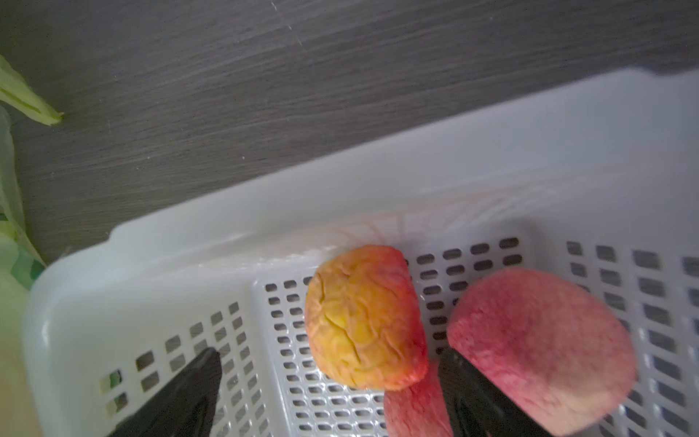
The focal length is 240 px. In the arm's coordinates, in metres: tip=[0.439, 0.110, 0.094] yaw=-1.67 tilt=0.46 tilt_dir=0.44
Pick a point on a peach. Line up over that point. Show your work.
Peach: at (367, 342)
Where the gripper would land: (344, 343)
Gap right in the picture ≈ 0.010 m
Gap up in the picture ≈ 0.001 m
Picture right, in the arm's axes = (cos(yaw), sin(yaw)) = (cos(-1.67), sin(-1.67)) = (-0.099, -0.995)
Picture up, in the arm's axes = (-sin(yaw), cos(yaw)) = (0.995, -0.099)
Move = gap right × picture right + gap up × picture up = 0.010 × (-0.099, -0.995) + 0.001 × (0.995, -0.099) = (0.000, -0.010) m
Target = tip + move = (0.439, 0.110) + (0.000, -0.010) = (0.439, 0.100) m
Length of the move = √(0.000² + (-0.010)²) = 0.010 m
Lined up before the move (within 0.02 m)? 0.010 < 0.02, so yes
